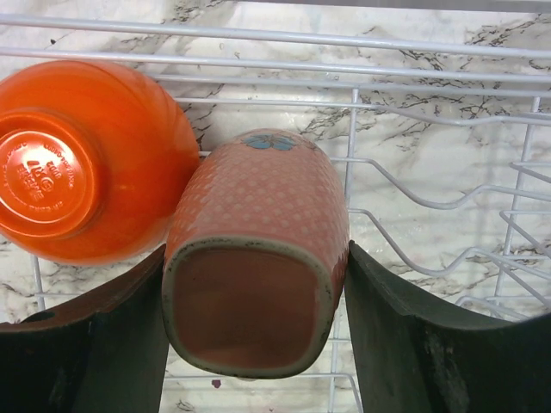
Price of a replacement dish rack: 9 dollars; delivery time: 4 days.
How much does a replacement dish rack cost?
9 dollars
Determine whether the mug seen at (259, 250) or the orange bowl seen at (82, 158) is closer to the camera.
The mug
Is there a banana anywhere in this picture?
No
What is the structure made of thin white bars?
It is a white wire rack, like a dish rack.
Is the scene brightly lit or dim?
Brightly lit
